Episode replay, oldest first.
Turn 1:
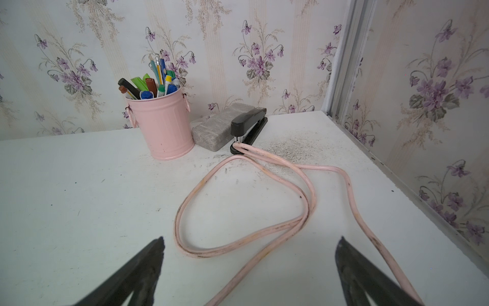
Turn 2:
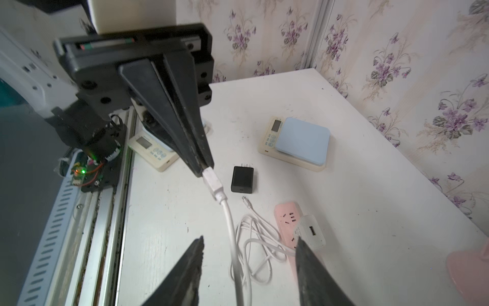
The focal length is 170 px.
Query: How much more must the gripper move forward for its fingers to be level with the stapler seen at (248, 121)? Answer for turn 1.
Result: Roughly 10.5 inches.
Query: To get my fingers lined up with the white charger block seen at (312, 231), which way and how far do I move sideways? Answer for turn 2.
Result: 3.9 inches right.
